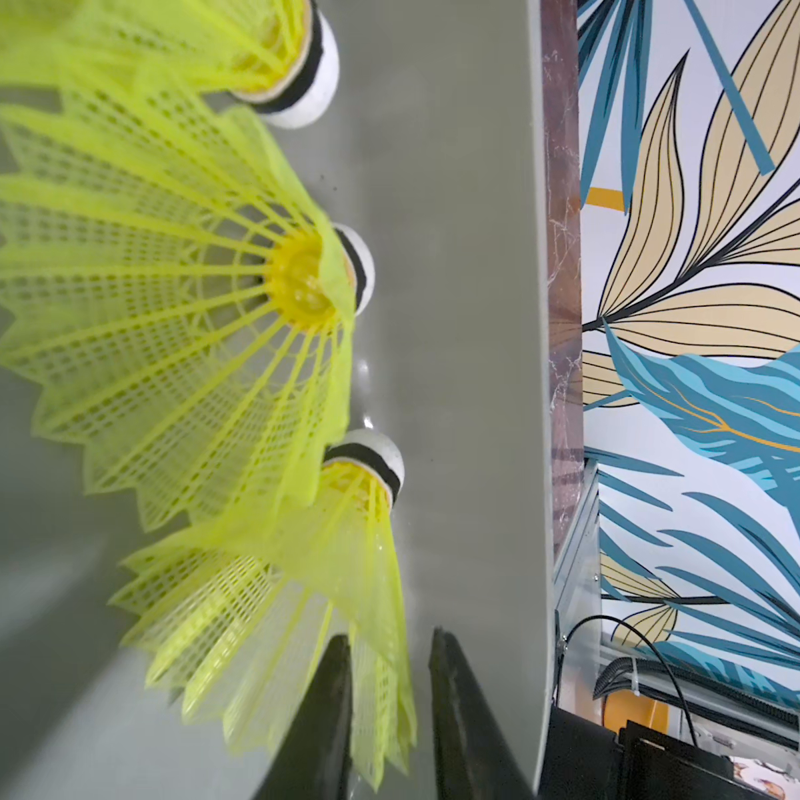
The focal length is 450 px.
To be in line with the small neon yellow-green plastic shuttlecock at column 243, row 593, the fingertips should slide 0.039 m left.
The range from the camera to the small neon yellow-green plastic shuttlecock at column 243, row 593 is 0.118 m.
